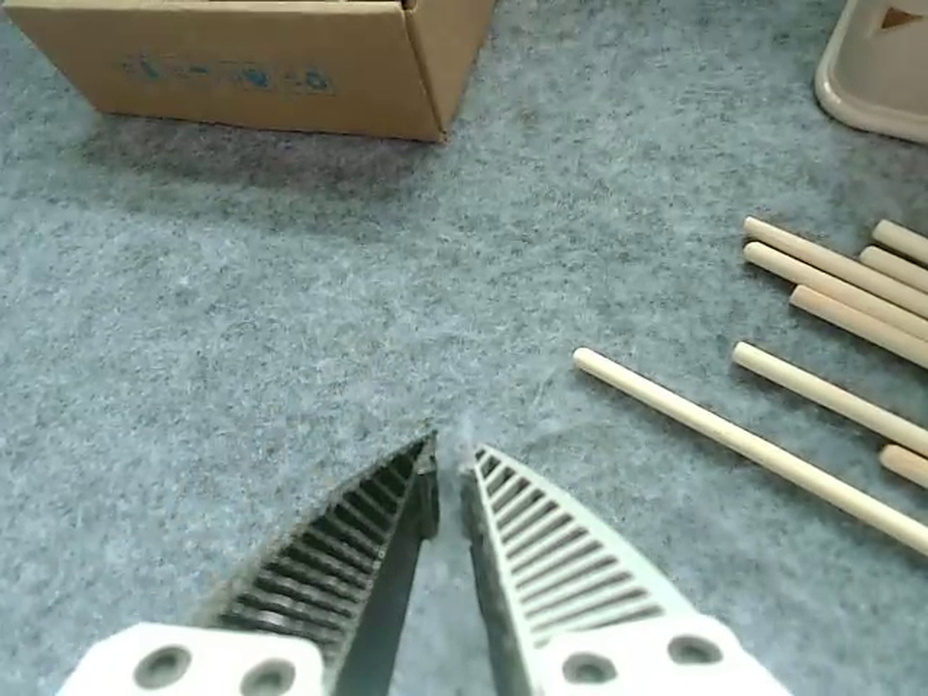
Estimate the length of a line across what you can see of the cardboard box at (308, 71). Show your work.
True size ≈ 14.5 cm
Edge pixels: (58, 71), (471, 71)
Apparent size = 471 − 58 = 413 px
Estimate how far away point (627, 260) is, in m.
0.187
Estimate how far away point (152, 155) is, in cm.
23.8
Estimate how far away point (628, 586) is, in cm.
9.2
